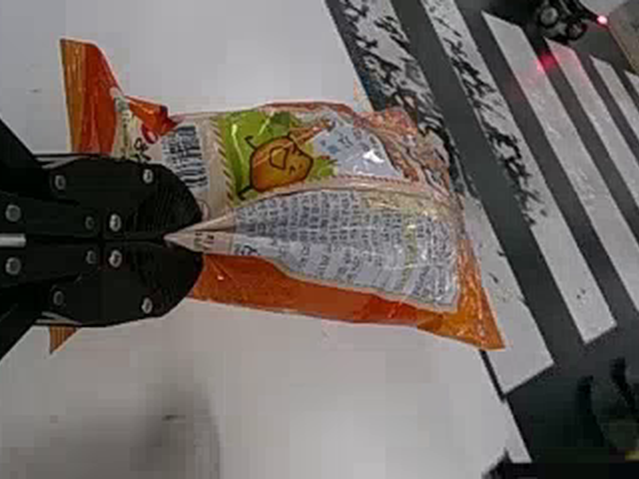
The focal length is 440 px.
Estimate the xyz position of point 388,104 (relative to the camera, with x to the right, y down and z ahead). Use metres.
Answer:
(0.307, -0.602, 1.919)

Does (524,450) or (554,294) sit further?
(554,294)

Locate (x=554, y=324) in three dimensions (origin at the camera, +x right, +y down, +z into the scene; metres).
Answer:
(1.063, 0.385, 1.919)

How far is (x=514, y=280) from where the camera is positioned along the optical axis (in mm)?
1892

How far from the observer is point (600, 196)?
9.241ft

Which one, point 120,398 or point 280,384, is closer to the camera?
point 120,398

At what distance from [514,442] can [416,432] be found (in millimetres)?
1379

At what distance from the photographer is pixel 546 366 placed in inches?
69.33

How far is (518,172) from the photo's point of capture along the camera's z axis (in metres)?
2.328

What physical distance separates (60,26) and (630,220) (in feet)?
11.495

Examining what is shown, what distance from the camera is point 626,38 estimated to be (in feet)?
16.609

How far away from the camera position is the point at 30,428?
0.807 feet

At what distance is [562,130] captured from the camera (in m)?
2.928

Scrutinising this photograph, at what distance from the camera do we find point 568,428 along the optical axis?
1686 millimetres

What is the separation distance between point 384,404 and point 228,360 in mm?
144

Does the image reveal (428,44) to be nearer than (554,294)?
No

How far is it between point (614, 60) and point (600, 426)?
4.441 meters
